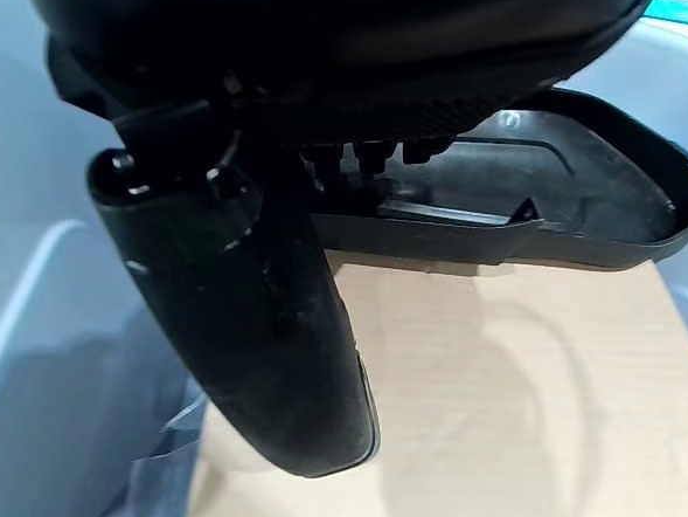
Question: Estimate depth: the point at (x=484, y=114). I need it in inches.
Answer: 2.3 inches

Question: distance from camera to the point at (x=683, y=394) (inches)?
Answer: 6.9 inches

Question: Give the 3D distance separating the point at (x=457, y=335) and the point at (x=484, y=114). I need it in inches.
Answer: 5.9 inches

Question: Estimate depth: the point at (x=536, y=312). I need it in inches.
Answer: 7.8 inches

Question: Guess how far the point at (x=687, y=381) is from the lens. I need it in inches.
Answer: 7.1 inches

